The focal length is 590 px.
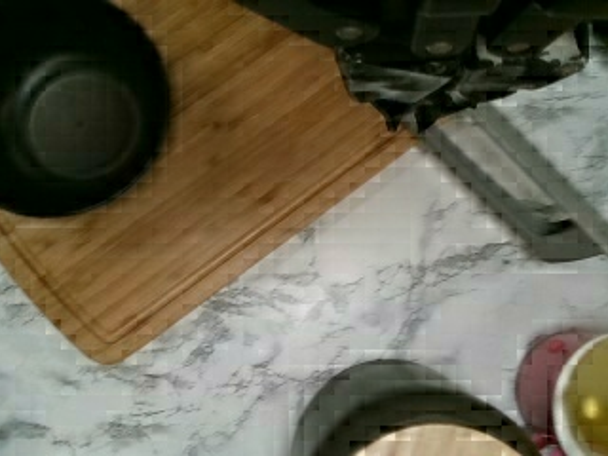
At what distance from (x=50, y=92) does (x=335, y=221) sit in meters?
0.26

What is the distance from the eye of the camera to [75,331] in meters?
0.47

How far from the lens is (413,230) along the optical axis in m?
0.50

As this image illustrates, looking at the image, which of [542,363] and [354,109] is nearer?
[542,363]

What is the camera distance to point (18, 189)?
0.44 meters

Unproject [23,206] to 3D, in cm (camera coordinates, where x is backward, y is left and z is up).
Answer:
(-42.1, 20.0, 1.6)

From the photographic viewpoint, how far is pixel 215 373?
0.48 m

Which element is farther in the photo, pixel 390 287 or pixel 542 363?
pixel 390 287

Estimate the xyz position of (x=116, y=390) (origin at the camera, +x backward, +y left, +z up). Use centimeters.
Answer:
(-48.0, 15.2, -13.2)

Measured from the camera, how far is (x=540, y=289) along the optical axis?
0.50m

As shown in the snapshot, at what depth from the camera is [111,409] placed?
47.8 centimetres

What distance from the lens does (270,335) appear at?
48.9 centimetres

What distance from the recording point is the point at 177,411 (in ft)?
1.58

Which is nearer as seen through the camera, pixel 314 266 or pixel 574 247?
pixel 574 247

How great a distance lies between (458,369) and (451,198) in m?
0.14

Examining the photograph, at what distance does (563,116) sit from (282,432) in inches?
14.28

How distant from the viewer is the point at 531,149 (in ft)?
1.41

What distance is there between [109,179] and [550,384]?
0.37 meters

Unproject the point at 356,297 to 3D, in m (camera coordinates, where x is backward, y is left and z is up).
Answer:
(-0.494, -0.044, -0.059)

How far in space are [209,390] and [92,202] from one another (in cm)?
17.8

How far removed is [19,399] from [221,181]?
0.785ft
